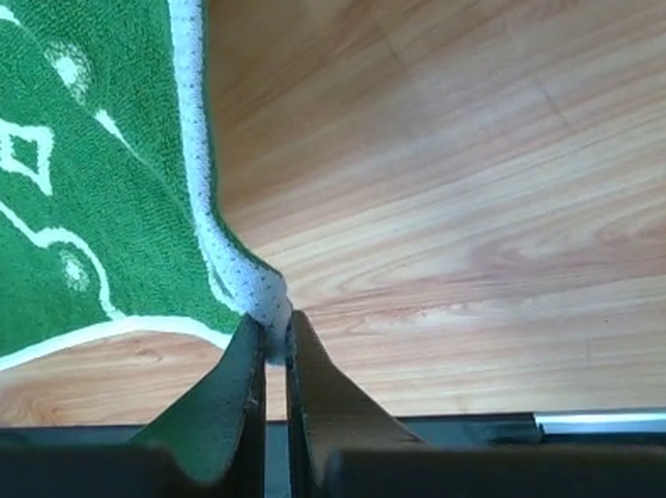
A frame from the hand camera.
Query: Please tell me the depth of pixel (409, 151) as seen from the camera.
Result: Somewhere near 19.2 centimeters.
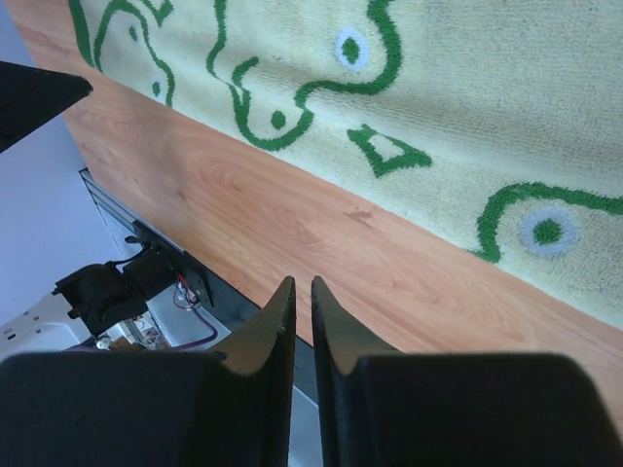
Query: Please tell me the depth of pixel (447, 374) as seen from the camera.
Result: Somewhere near 3.3 centimeters.
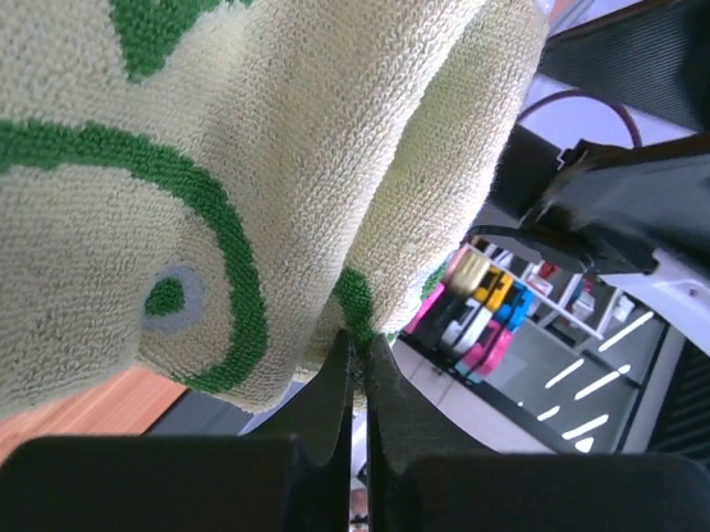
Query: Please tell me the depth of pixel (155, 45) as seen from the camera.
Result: Somewhere near 7.7 centimeters.
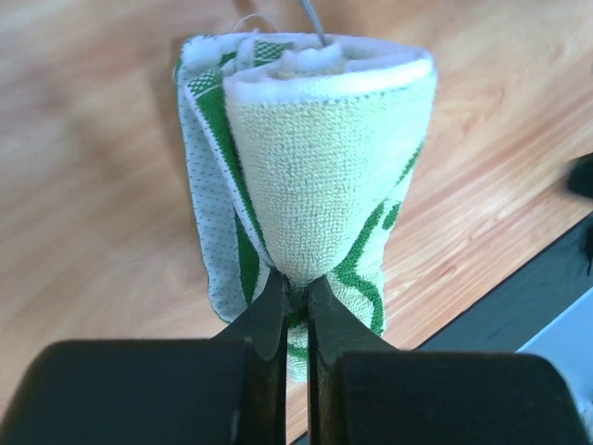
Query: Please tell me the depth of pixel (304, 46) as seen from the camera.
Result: Somewhere near 11.1 centimeters.
